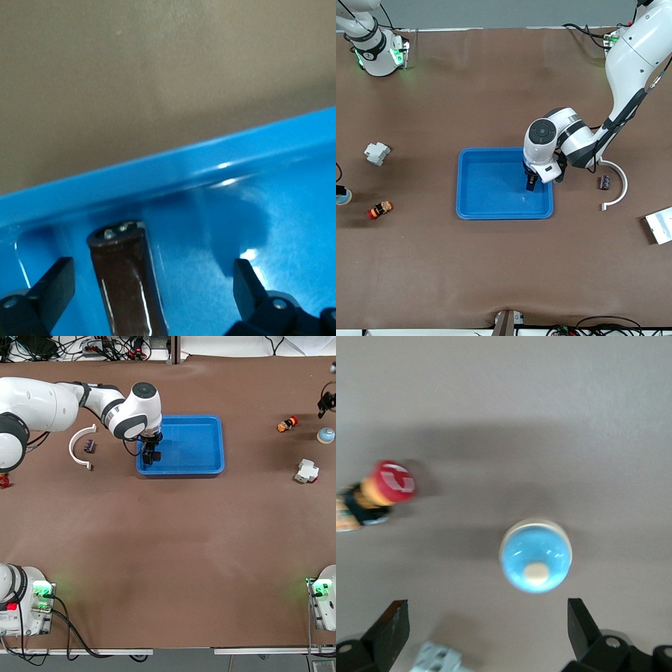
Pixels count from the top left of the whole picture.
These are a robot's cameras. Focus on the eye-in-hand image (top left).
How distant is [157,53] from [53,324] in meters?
0.141

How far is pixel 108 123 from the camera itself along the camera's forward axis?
144 millimetres

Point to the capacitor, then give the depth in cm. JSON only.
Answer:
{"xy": [125, 280], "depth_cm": 12.5}

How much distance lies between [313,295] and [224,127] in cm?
10.8

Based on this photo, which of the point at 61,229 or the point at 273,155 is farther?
the point at 61,229

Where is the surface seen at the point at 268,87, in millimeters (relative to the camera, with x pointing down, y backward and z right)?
(-41, -138, 52)

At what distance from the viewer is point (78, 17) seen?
13.7 cm

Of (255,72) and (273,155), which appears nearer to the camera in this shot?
(273,155)

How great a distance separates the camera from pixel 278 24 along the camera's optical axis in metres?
0.134

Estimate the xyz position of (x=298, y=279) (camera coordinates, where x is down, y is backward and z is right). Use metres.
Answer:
(0.063, -0.150, 0.074)

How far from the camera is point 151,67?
0.139 metres

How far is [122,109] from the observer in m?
0.143

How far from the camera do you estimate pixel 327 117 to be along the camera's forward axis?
0.359 ft

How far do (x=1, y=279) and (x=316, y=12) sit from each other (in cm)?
21.1

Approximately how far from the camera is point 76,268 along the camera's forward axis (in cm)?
15.3

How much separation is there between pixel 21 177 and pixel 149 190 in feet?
0.261

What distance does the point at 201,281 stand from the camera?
15.2 cm
